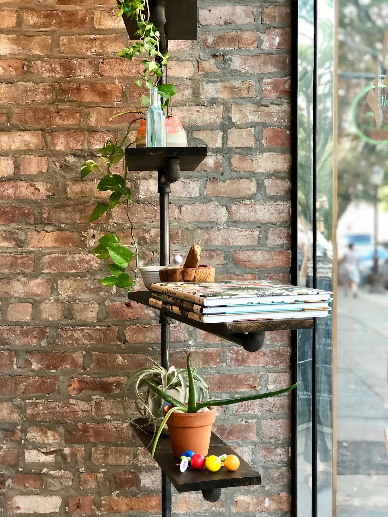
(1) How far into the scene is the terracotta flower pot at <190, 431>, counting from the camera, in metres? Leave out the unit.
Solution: 1.93
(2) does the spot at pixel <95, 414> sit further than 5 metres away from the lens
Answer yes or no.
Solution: No.
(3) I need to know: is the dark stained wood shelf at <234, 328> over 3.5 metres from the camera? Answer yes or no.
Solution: No.
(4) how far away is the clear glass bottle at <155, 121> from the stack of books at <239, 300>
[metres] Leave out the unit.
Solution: 0.67
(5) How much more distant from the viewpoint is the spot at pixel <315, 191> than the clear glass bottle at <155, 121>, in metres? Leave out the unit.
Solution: 0.43
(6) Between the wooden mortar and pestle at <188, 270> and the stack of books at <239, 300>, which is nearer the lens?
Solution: stack of books
